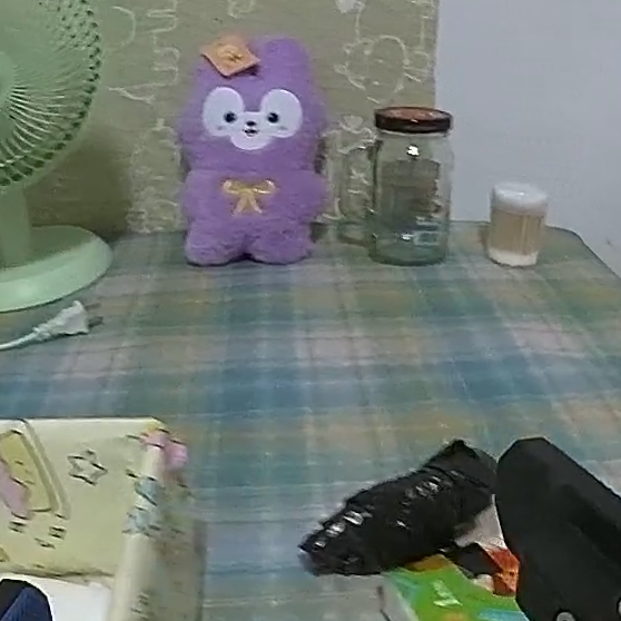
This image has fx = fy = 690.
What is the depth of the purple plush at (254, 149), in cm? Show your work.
True size ≈ 12.4 cm
Opposite edges: (184, 151), (318, 149)
Size in the image = sqrt((318 - 184)^2 + (151 - 149)^2) = 134 px
Distance = focal length * true size / size in the image = 690 * 12.4 / 134 = 63.9 cm
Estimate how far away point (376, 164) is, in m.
0.594
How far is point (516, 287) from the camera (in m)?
0.591
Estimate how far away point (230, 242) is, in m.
0.612
